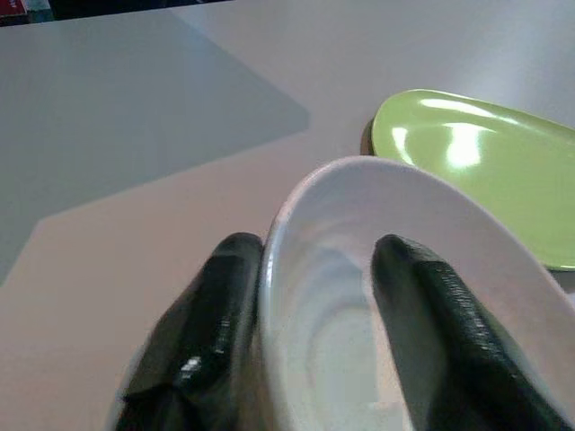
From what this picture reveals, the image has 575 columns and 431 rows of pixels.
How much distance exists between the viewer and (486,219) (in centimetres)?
15.6

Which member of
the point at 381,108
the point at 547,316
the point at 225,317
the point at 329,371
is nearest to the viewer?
the point at 225,317

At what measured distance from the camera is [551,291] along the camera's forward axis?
6.06 inches

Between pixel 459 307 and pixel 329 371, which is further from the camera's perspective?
pixel 329 371

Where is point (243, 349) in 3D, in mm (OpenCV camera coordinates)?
(-9, 24, 66)

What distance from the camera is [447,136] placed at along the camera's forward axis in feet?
1.155

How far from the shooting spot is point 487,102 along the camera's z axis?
389 millimetres

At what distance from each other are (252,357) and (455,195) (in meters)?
0.116

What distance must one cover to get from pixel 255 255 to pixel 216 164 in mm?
216

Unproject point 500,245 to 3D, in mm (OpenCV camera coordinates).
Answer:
(91, 12, 158)

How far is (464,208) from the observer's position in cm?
15.4

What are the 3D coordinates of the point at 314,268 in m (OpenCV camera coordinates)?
(0.009, 0.019, 0.138)

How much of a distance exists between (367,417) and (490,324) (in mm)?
74

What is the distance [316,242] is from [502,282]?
87 millimetres

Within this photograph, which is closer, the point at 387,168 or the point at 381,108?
the point at 387,168

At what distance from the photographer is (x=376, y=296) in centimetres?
10.4

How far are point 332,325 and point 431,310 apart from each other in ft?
0.250

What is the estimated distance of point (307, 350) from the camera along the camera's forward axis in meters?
0.129

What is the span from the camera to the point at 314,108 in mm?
368

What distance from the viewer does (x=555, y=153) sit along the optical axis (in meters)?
0.349

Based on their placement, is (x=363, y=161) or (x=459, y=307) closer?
(x=459, y=307)

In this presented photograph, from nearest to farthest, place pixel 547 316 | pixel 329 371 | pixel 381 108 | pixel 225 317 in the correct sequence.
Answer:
1. pixel 225 317
2. pixel 329 371
3. pixel 547 316
4. pixel 381 108

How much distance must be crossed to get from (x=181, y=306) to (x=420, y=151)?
0.304 m
